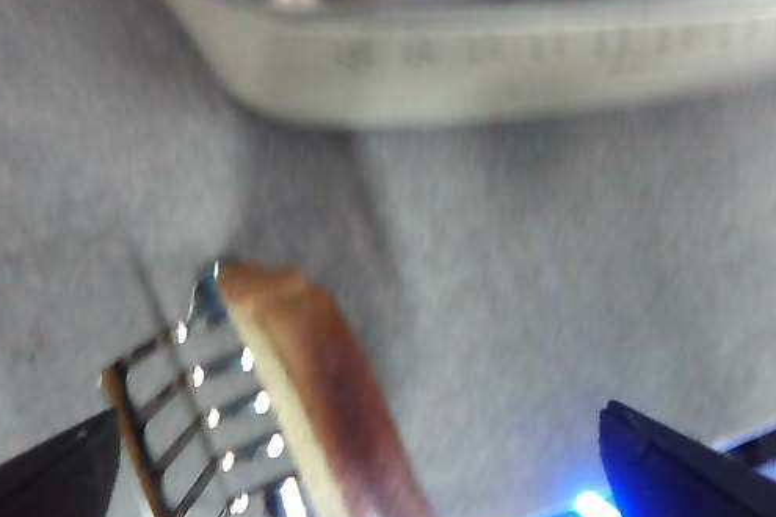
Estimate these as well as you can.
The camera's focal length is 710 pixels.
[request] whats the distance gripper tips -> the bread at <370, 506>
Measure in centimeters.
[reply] 3.1cm
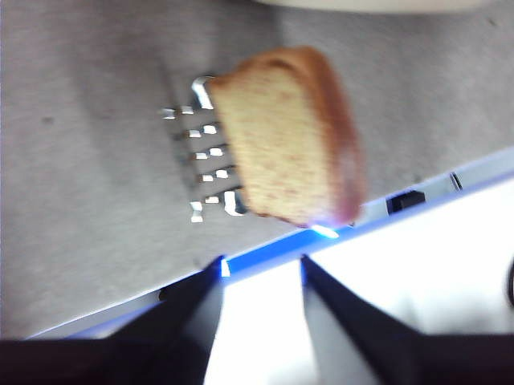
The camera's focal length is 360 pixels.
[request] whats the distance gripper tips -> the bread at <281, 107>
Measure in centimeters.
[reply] 9.8cm
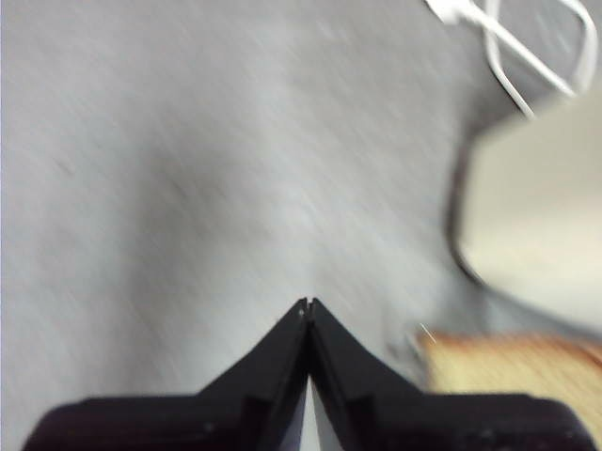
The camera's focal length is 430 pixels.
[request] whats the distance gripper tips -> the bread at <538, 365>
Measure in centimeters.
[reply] 19.6cm
